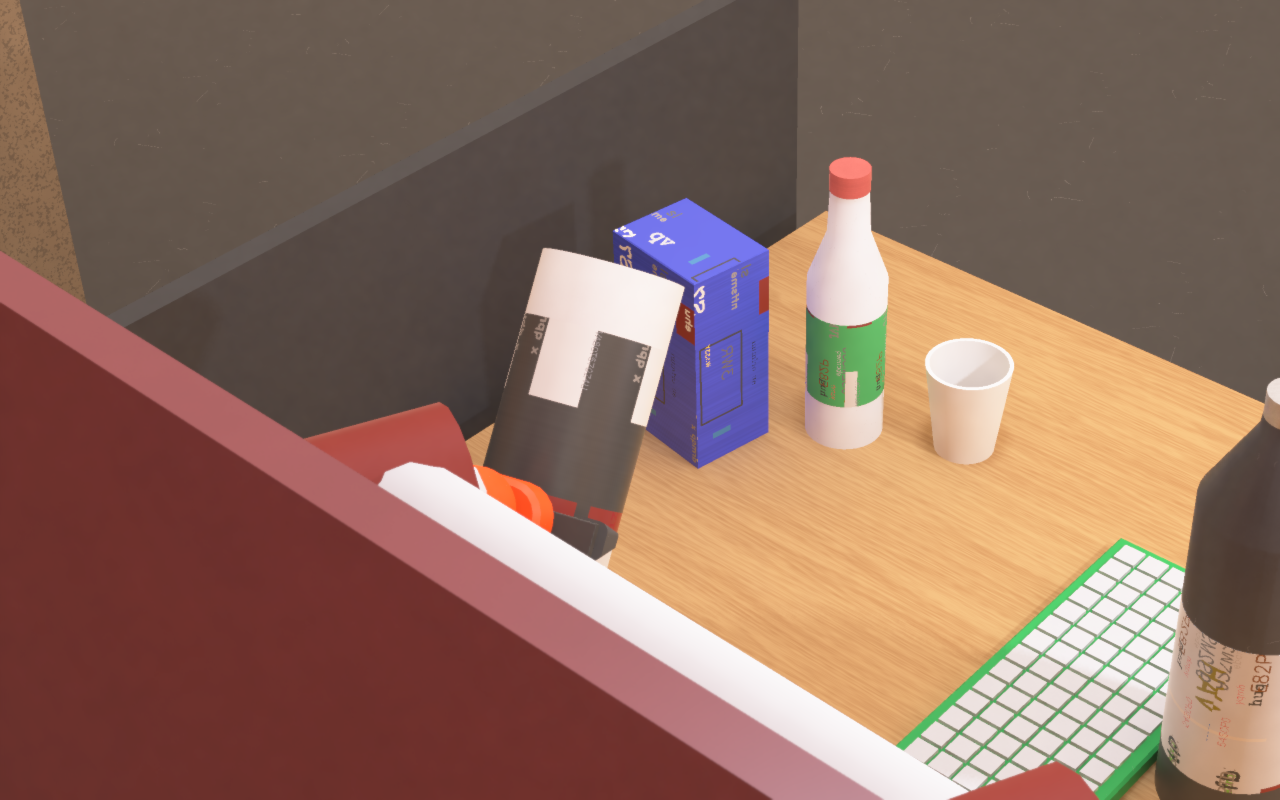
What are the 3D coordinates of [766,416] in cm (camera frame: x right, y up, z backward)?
(9.7, -1.3, -170.8)

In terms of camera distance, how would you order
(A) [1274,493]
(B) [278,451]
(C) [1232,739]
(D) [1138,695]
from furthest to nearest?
(D) [1138,695] > (C) [1232,739] > (A) [1274,493] > (B) [278,451]

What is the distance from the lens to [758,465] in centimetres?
168.7

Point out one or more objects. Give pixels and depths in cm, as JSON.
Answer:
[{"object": "box", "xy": [708, 329], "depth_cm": 161.7}, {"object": "cup", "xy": [967, 397], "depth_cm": 163.1}]

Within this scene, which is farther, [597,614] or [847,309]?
[847,309]

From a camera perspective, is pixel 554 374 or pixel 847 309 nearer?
pixel 554 374

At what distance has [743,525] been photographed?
163.1 centimetres

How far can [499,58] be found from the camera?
3555 millimetres

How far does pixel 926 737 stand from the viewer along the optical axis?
143.0 cm

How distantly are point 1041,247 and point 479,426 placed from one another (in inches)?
57.17

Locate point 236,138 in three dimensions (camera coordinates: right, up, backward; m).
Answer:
(-0.613, 0.397, -3.378)

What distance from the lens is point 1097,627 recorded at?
150.7 cm

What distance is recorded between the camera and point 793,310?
1.85 meters

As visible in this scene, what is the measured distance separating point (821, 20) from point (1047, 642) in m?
2.27

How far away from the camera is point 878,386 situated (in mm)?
1678

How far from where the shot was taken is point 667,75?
180.2 centimetres

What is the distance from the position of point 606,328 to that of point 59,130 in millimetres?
2328

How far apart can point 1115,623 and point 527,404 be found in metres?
0.47
